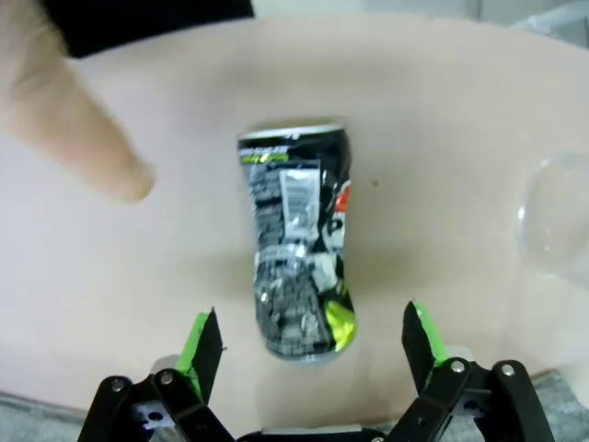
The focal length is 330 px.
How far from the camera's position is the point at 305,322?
15.4 cm

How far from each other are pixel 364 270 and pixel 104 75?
191 millimetres

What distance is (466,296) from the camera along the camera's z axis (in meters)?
0.20

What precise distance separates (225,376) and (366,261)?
0.12 metres

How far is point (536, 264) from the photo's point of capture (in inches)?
7.46

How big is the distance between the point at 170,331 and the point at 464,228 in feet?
0.64

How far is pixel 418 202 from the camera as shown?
180 mm

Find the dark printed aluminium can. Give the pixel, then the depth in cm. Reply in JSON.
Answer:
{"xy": [300, 249], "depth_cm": 14.5}

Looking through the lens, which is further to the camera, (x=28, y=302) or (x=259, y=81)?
(x=28, y=302)

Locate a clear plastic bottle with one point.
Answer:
(556,226)

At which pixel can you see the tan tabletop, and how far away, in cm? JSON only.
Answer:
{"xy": [442, 110], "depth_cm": 16.6}

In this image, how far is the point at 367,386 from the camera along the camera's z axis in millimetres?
213

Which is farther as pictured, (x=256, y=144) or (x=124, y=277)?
(x=124, y=277)

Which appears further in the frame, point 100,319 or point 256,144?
point 100,319

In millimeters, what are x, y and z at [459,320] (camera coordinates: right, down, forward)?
(110, 61, 199)

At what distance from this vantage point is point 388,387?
0.21 meters

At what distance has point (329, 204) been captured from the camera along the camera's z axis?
14.0cm

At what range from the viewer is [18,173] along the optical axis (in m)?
0.17

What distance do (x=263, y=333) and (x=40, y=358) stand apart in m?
0.22

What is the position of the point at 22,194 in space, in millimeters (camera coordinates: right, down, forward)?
(-188, -24, 179)
